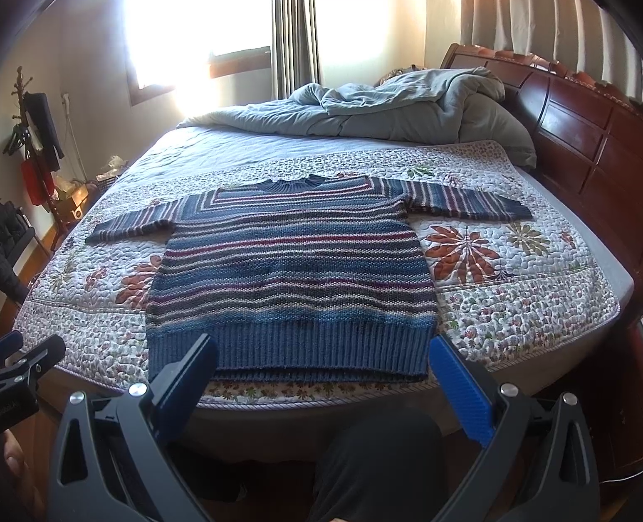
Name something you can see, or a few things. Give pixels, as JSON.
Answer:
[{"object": "dark wooden headboard", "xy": [581, 131]}]

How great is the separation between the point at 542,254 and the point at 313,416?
0.578 meters

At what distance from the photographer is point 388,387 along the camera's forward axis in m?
0.291

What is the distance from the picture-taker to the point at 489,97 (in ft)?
2.646

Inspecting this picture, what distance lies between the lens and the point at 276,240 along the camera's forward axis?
0.481m

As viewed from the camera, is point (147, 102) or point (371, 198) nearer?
point (371, 198)

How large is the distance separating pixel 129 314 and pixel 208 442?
282 millimetres

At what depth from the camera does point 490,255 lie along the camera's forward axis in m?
0.430

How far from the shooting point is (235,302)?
38.3 centimetres

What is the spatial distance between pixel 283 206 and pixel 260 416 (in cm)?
44.2

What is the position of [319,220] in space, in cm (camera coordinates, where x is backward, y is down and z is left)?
(-51.5, -8.2, 0.5)

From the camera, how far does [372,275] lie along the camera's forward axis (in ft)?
1.348

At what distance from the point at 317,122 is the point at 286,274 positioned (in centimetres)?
87.8

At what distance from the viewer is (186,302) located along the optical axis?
0.388 meters

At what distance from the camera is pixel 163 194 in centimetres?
73.7

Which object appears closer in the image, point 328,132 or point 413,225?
point 413,225

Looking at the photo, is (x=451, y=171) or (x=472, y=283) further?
(x=451, y=171)

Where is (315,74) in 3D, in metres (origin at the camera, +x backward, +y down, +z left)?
(-1.605, -1.462, 0.049)
